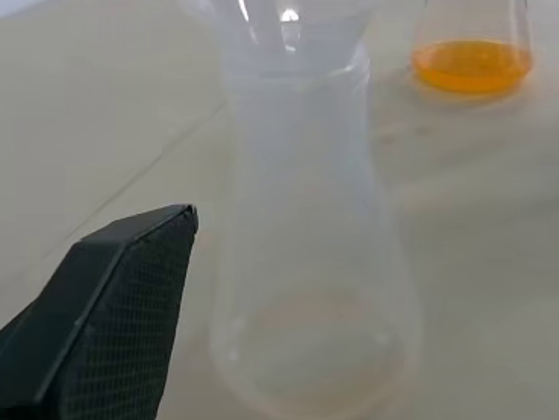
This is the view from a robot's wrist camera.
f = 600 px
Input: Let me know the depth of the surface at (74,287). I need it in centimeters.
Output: Maybe 7.1 centimeters.
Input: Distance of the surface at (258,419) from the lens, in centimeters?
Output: Roughly 22.4 centimeters.
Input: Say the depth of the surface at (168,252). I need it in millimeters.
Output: Its depth is about 91 millimeters.
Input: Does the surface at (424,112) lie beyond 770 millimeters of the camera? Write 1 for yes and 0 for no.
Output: 0
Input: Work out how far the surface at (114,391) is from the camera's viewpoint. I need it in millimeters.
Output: 71 millimeters.
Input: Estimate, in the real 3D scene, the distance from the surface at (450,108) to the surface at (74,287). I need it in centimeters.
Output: About 39.7 centimeters apart.
